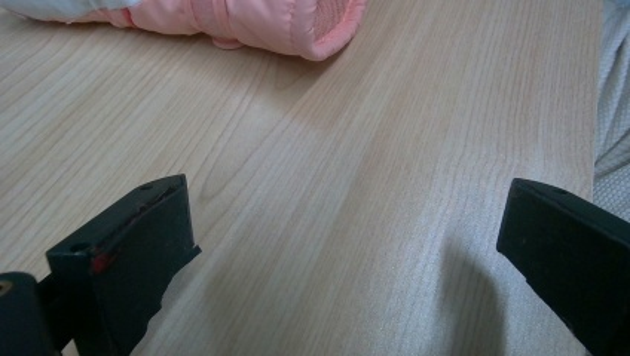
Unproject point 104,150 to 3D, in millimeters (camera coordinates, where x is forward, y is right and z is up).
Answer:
(131, -86, 11)

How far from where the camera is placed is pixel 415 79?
14.5 centimetres

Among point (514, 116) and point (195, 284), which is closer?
point (195, 284)

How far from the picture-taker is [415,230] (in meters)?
0.110

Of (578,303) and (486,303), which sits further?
(486,303)

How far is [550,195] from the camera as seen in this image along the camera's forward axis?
0.072 metres

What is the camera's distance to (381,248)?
0.107 m

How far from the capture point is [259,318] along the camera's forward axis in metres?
0.098

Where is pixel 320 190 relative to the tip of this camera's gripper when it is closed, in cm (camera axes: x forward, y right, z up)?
(0.5, -0.8, 0.3)

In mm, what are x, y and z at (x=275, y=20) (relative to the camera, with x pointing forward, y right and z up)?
(125, -15, 62)

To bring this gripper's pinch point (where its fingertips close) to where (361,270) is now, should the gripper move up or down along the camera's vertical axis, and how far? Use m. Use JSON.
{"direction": "down", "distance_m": 0.022}

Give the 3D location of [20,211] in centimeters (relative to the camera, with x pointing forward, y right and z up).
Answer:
(11.9, -10.9, -1.2)

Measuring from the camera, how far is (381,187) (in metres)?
0.118

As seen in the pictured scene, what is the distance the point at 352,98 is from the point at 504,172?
0.218 feet

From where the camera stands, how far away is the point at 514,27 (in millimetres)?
160

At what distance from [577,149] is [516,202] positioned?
2.78 inches

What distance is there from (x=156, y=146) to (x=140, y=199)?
63mm

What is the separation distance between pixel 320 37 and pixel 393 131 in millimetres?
51

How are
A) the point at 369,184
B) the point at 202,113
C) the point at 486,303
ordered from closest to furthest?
the point at 486,303 < the point at 369,184 < the point at 202,113

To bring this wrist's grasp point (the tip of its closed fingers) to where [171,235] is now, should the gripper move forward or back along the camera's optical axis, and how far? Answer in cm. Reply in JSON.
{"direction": "back", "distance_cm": 3.2}

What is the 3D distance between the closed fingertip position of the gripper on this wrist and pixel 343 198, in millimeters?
3

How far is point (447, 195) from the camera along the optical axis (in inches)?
4.56

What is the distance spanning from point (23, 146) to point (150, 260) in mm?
109

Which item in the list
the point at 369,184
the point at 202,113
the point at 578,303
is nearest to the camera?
the point at 578,303

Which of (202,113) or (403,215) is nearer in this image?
(403,215)

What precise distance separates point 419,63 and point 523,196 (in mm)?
94

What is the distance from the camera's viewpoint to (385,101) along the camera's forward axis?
13.9cm
